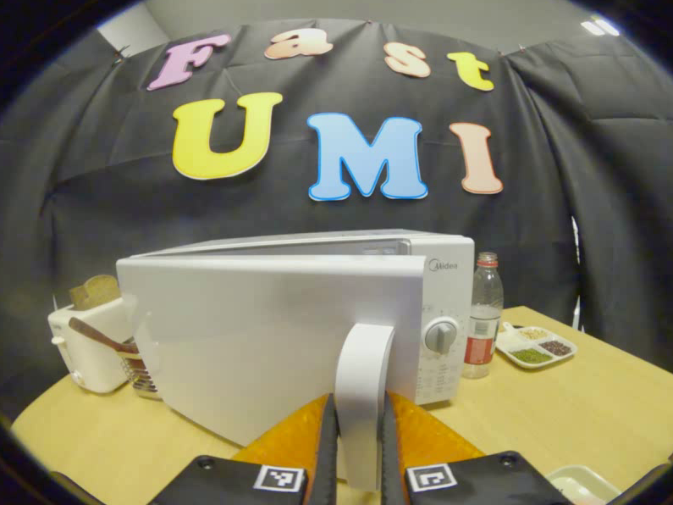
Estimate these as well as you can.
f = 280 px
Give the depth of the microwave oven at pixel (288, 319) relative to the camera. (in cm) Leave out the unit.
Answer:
14.0
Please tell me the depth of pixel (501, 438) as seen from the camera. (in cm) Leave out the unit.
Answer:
22.0
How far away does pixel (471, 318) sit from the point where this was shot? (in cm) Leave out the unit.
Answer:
36.9
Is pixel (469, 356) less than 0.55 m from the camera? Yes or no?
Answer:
Yes.
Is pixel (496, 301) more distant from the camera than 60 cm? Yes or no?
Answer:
No.
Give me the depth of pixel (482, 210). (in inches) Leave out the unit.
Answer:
32.3
